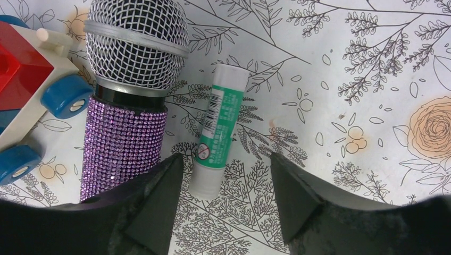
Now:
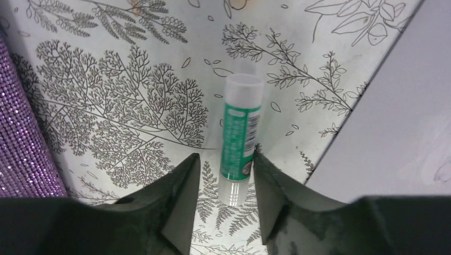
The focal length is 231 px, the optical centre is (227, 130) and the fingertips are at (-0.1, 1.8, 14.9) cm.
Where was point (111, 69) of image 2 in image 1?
[232, 173]
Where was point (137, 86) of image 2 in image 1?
[249, 191]
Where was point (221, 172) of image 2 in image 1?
out of view
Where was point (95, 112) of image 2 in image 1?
[199, 205]
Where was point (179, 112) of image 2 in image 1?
[277, 219]
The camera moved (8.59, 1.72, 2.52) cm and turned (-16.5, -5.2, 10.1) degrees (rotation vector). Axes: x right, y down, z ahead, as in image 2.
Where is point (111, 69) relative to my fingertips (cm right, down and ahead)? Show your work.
Match in image 1: (232, 173)
Lens distortion: small
With the camera's turn undone = (232, 173) rotated by (16.5, 5.2, -10.1) degrees = (255, 103)
Shift in x = 255 - 111 = 144 px
Pixels from centre = 255 - 227 = 28 px
Depth = (focal length × move right - pixels from centre × move ahead) / shift = (231 × 8.59 - 28 × 2.52) / 144 = (1984.29 - 70.56) / 144 = 1913.73 / 144 = 13.3 cm
Right of the camera = (x - centre x) × depth / focal length = (111 - 227) × 13.3 / 231 = -6.7 cm
Down from the camera = (y - centre y) × depth / focal length = (69 - 130) × 13.3 / 231 = -3.5 cm
Offset = (right, down, depth) - fingertips = (-6.7, -3.5, 13.3) - (-0.1, 1.8, 14.9) = (-6.6, -5.3, -1.6) cm
Between the fingers? no
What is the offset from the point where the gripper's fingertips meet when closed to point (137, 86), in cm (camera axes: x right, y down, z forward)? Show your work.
Match in image 1: (249, 191)
Lens distortion: small
With the camera's turn undone = (249, 191) rotated by (16.5, 5.2, -10.1) degrees = (274, 117)
Shift in x = 274 - 137 = 137 px
Pixels from centre = 274 - 227 = 47 px
Depth = (focal length × move right - pixels from centre × move ahead) / shift = (231 × 8.59 - 47 × 2.52) / 137 = (1984.29 - 118.44) / 137 = 1865.85 / 137 = 13.6 cm
Right of the camera = (x - centre x) × depth / focal length = (137 - 227) × 13.6 / 231 = -5.3 cm
Down from the camera = (y - centre y) × depth / focal length = (86 - 130) × 13.6 / 231 = -2.6 cm
Offset = (right, down, depth) - fingertips = (-5.3, -2.6, 13.6) - (-0.1, 1.8, 14.9) = (-5.2, -4.4, -1.3) cm
Between the fingers? no
